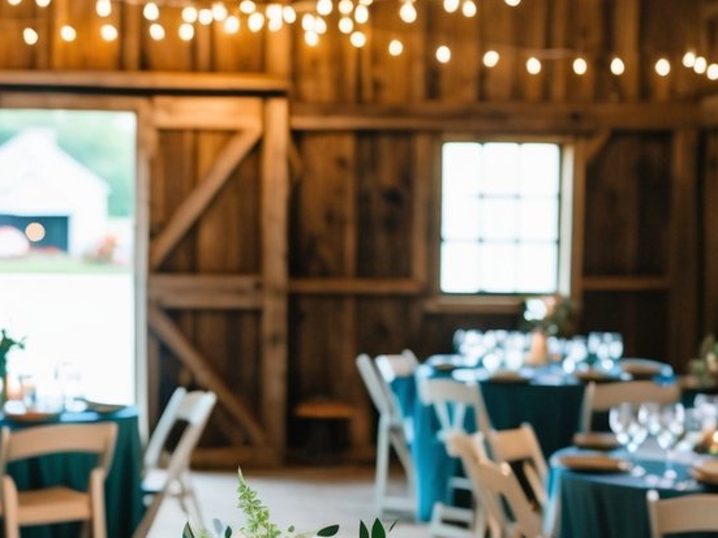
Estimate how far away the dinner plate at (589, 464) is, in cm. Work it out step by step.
Edge pixels: (558, 459), (630, 467)
True size ≈ 26.4 cm
Size in the image = √((630 − 558)² + (467 − 459)²) = 72 px
Focal length ≈ 1640 px
Depth = focal length × true size ÷ size in the image = 1640 × 26.4 ÷ 72 = 601.3 cm
